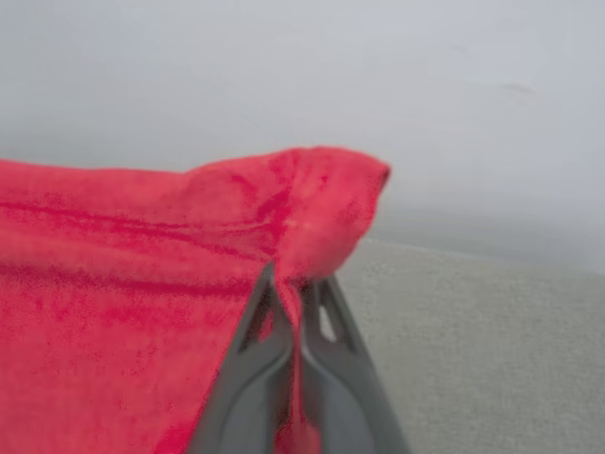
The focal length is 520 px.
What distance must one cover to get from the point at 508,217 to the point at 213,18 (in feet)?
1.150

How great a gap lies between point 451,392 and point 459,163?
10.13 inches

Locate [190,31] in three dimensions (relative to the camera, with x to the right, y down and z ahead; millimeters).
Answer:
(-94, -164, 433)

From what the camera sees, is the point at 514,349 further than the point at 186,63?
No

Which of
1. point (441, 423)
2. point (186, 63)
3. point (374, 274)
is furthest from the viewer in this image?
point (186, 63)

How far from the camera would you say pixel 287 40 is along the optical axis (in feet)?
1.400

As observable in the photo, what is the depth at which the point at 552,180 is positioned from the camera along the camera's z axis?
0.495 metres

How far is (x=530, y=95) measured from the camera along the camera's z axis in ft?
1.417

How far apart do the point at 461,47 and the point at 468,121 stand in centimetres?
7.3

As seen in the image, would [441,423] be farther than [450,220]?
No

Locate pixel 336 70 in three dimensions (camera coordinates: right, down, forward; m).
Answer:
(0.029, -0.134, 0.441)

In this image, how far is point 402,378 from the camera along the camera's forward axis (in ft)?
1.015

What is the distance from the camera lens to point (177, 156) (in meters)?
0.537

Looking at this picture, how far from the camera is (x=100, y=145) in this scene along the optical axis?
54.2 centimetres

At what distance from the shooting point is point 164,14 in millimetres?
424

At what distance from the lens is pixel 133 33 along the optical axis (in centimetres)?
44.1

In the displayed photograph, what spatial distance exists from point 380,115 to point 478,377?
0.826ft

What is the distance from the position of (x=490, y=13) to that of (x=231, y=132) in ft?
0.824

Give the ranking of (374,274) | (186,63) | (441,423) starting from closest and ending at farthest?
(441,423) → (374,274) → (186,63)

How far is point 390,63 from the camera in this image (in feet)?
1.410

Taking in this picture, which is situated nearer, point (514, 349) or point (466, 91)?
point (514, 349)

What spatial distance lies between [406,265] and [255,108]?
0.701 ft

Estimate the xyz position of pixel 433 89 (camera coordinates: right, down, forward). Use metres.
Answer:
(0.112, -0.118, 0.442)
